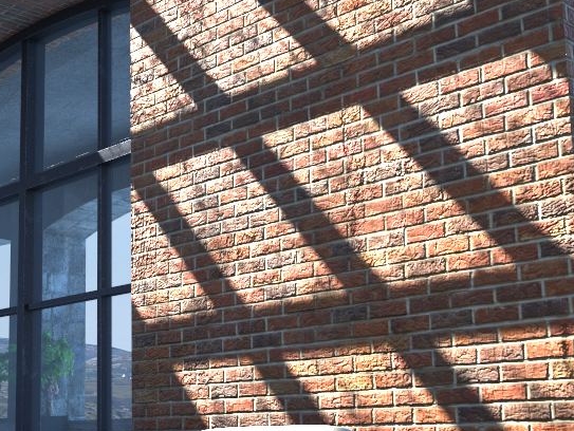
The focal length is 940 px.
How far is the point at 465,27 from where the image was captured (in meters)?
3.40

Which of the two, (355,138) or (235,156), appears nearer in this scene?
(355,138)

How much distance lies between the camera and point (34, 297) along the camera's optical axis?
245 inches

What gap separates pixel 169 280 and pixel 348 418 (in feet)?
4.19

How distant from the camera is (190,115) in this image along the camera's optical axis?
449cm

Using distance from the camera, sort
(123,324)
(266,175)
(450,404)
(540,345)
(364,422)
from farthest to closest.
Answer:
(123,324)
(266,175)
(364,422)
(450,404)
(540,345)

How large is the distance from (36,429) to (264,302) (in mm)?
2730

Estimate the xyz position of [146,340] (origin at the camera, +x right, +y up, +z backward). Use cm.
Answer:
(-67, -60, -452)

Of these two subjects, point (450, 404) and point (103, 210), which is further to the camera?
point (103, 210)

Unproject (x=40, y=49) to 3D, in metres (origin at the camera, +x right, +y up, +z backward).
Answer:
(-1.68, 1.13, -6.55)

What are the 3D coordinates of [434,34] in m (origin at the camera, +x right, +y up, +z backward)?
(0.55, 0.68, -3.50)

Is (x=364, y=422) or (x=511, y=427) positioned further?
(x=364, y=422)

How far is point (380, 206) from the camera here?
358 centimetres

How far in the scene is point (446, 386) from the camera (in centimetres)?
326

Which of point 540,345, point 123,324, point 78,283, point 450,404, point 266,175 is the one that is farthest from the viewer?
point 78,283

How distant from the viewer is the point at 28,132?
6434mm

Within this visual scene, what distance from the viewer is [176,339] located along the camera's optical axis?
4.36m

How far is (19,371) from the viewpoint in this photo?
6.12m

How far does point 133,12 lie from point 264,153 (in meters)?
1.35

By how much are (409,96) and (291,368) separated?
119 cm

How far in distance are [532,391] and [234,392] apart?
4.80 feet

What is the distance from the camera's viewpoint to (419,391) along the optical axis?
3339 mm

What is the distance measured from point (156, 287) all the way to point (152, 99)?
0.95 meters
